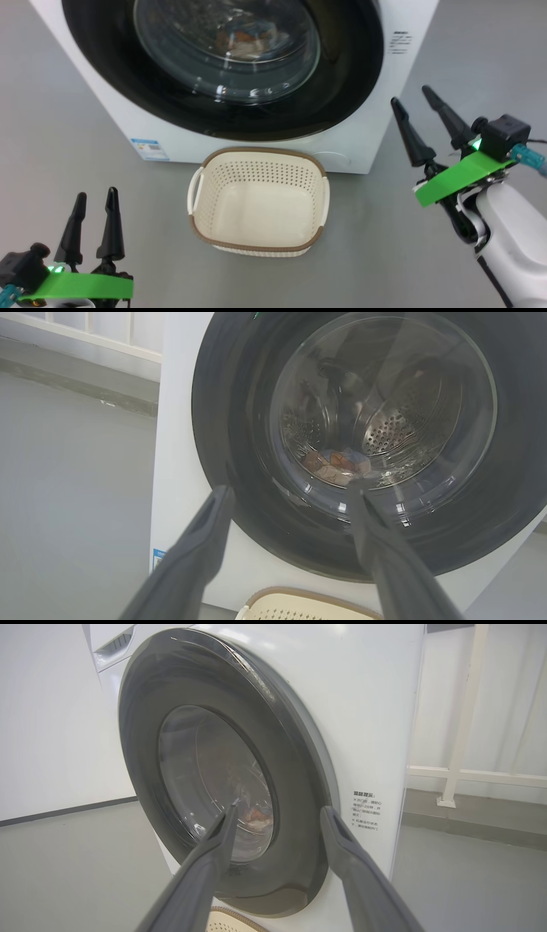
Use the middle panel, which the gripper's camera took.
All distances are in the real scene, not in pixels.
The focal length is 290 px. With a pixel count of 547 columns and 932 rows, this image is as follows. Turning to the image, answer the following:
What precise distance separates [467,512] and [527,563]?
96.9 centimetres

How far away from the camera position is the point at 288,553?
1.421 ft

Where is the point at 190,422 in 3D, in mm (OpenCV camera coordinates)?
(-110, -58, 393)

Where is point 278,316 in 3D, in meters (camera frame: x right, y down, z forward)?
(0.006, -0.162, 0.303)

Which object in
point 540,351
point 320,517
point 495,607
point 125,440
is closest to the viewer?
point 540,351

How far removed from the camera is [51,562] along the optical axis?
1.971ft

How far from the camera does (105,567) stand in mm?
615

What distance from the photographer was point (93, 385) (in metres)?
1.162

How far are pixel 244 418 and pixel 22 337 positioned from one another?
1491mm

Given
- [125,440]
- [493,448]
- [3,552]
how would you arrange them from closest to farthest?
[493,448] < [3,552] < [125,440]

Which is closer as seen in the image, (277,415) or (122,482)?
(277,415)

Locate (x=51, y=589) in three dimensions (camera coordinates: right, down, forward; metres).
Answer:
(-0.413, 0.230, 0.553)

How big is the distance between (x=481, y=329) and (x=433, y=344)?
0.051 meters

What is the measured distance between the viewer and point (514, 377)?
0.291 m

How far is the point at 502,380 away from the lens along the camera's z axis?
0.299 m

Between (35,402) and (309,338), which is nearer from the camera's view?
(309,338)

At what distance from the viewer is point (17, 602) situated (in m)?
0.519

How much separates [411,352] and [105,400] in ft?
4.056

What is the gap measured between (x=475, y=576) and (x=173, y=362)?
56.4 cm

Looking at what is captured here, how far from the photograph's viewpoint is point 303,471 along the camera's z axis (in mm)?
453

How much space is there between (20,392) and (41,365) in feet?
0.432

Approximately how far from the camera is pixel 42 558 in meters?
0.603

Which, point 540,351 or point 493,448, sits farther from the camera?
point 493,448
